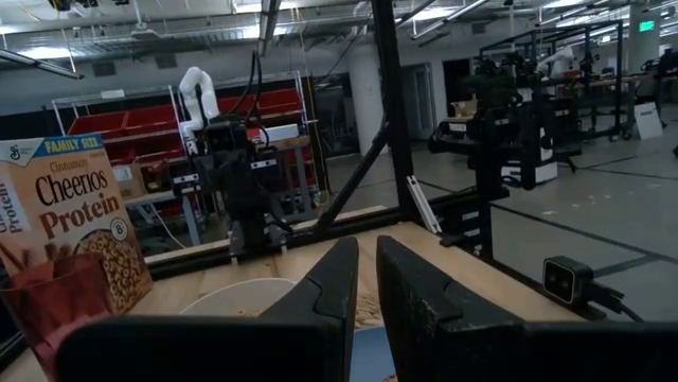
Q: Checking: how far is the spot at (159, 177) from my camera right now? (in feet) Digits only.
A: 9.4
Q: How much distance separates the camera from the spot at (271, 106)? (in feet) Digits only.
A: 16.3
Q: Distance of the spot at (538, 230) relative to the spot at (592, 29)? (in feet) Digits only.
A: 13.1
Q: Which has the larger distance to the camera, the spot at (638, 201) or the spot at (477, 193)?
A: spot at (638, 201)
